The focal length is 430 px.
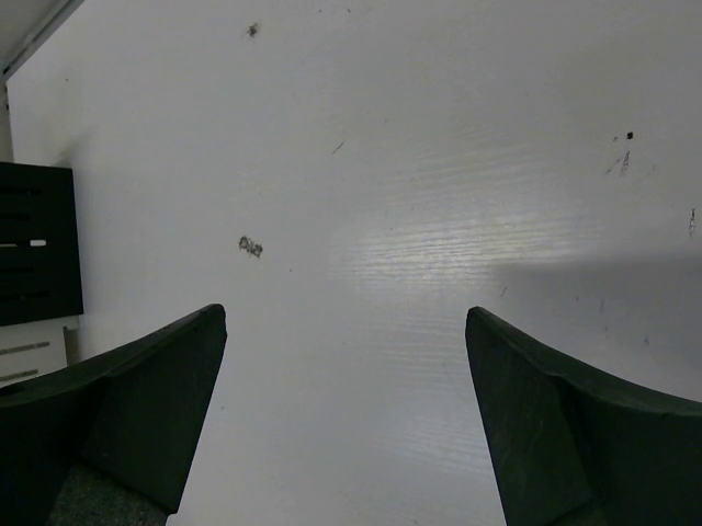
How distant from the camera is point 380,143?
0.268 metres

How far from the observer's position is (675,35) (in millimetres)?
178

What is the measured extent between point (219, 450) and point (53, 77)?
0.531 metres

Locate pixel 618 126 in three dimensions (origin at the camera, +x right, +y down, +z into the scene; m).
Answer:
(0.116, -0.060, 0.192)

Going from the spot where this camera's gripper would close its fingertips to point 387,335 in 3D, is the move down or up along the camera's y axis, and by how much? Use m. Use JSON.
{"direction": "down", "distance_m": 0.029}

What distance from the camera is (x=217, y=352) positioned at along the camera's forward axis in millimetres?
141

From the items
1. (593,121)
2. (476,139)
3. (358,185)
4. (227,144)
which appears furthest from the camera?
(227,144)

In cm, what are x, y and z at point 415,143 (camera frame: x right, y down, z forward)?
(3.2, -6.9, 25.4)

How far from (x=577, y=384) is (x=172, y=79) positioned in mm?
431

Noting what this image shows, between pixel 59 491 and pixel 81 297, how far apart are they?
1.874 feet

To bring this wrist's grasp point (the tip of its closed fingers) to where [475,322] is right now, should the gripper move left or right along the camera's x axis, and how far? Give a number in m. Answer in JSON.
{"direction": "right", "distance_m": 0.042}

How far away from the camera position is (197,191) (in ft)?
1.266

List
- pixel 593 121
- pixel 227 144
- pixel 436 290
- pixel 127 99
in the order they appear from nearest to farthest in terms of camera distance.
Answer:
pixel 593 121
pixel 436 290
pixel 227 144
pixel 127 99

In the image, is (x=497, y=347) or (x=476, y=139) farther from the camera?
(x=476, y=139)

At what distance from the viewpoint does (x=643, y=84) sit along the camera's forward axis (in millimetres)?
186

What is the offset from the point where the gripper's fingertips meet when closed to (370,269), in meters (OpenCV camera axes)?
(0.012, -0.013, 0.129)

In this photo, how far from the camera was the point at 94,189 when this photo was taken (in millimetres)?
510

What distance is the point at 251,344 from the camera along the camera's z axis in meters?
0.354

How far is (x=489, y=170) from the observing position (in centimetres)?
22.8

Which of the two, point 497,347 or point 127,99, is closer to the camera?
point 497,347

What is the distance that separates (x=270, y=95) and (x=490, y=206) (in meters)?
0.192

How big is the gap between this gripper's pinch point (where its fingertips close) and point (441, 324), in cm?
11.6

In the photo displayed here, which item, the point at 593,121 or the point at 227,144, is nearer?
the point at 593,121

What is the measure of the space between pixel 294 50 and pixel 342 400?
9.85 inches

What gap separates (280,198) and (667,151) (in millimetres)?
238

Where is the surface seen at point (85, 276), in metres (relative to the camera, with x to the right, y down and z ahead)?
(-0.350, 0.021, 0.541)

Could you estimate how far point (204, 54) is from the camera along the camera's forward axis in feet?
1.207
